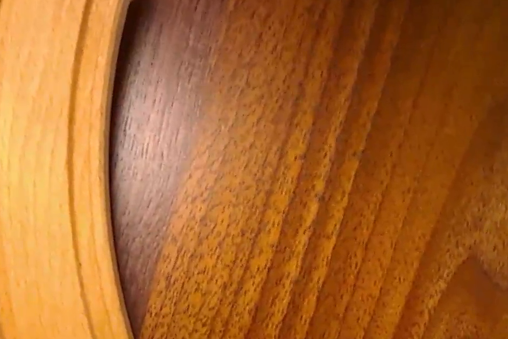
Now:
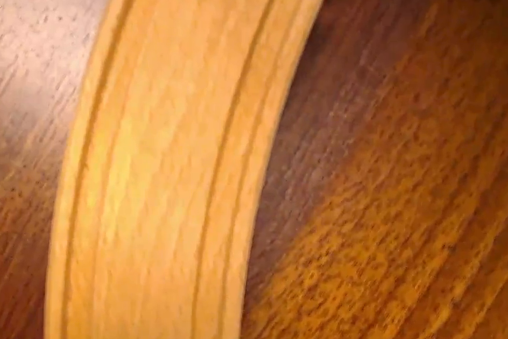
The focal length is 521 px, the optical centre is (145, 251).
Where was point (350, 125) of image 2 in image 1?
[195, 92]
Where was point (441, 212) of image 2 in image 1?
[284, 133]
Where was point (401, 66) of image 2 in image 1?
[221, 37]
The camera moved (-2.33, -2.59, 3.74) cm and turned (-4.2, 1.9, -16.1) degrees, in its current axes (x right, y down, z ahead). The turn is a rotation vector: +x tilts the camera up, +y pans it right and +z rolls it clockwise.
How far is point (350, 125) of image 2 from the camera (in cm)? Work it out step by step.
Same point in image 1: (195, 92)
Lens distortion: small
Corrected for the turn = (195, 92) rotated by (4.2, -1.9, 16.1) degrees = (227, 69)
Parallax in x = 227 − 350 = -123 px
Pixels from centre = 227 − 145 = 82 px
Depth = (focal length × move right − pixels from centre × move ahead) ÷ parallax = (521 × (-2.33) − 82 × 3.74) ÷ (-123) = (-1213.93 − 306.68) ÷ (-123) = -1520.61 ÷ (-123) = 12.4 cm
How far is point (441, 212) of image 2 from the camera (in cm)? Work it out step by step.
Same point in image 1: (284, 133)
Lens distortion: too large to triangulate
Depth by eye ≈ 12.2 cm
